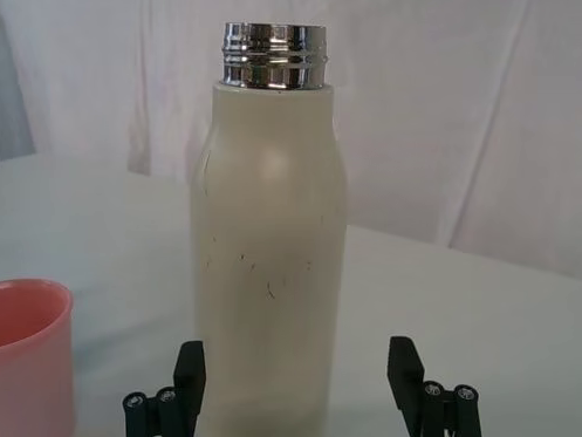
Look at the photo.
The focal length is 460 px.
Which is further off, point (x=31, y=206) or point (x=560, y=52)? -> Point (x=31, y=206) is farther.
What's the z-distance of point (x=504, y=436) from the camera? In cm, please. -> I'd estimate 28.1 cm.
how far away is point (x=346, y=83) from the camera in this shot
In cm, please. -> It's 58.2 cm away.
In the actual world, point (x=429, y=11) is how far from point (x=31, y=206)? In cm, please. -> approx 55.3 cm
How far away does point (x=456, y=348) sit from the point where this was shot? In cm, please. -> It's 35.9 cm away.
Taking depth into account, what's the distance between point (x=367, y=360) and point (x=560, y=52)? In cm, please. -> That's roughly 37.1 cm.
